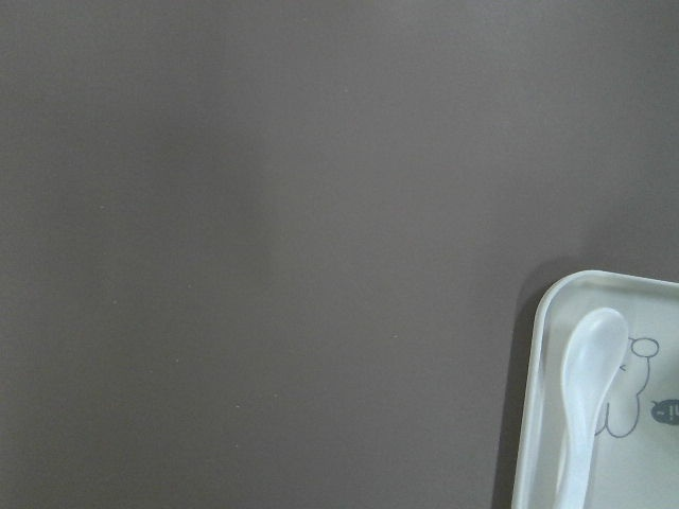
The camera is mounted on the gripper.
Of point (109, 457) and point (511, 41), the one with the larger depth is point (511, 41).
distance from point (88, 326) to point (511, 41) is roughly 11.5 in
Point (109, 457) lies at a distance from point (371, 234) of about 7.3 in.
